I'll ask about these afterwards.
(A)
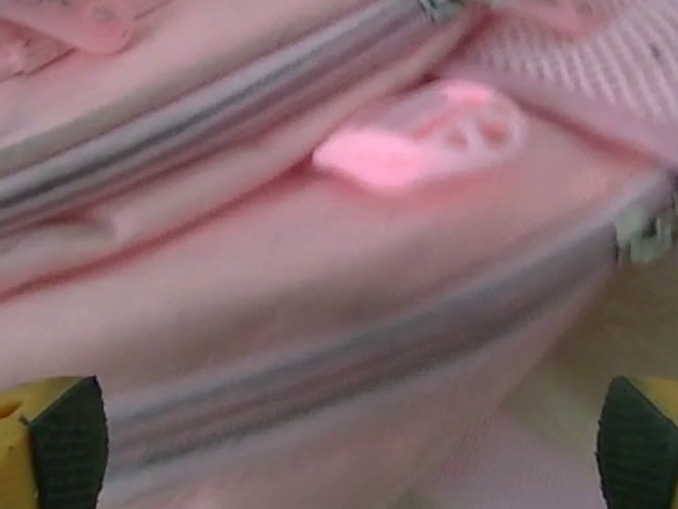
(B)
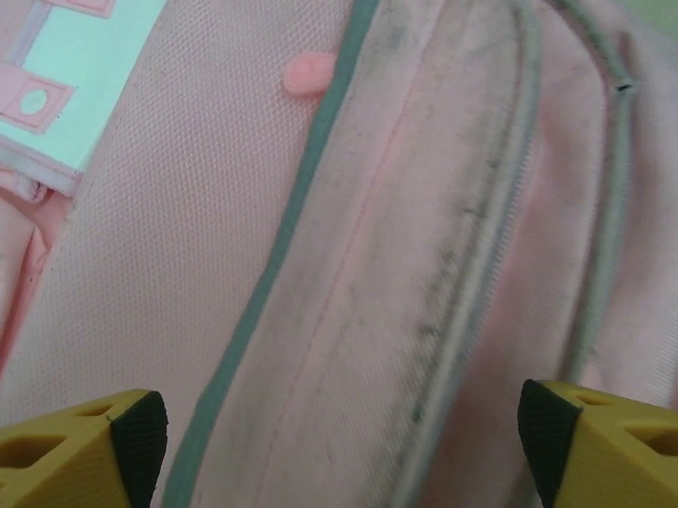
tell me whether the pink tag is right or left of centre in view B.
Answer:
left
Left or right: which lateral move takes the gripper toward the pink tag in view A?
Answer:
right
